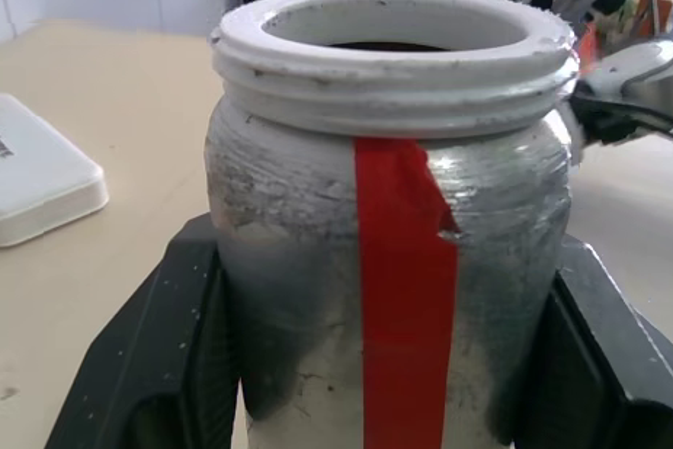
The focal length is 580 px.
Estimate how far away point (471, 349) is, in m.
0.06
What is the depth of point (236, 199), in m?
0.06
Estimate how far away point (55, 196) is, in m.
0.36
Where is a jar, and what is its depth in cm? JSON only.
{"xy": [397, 272], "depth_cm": 5.9}
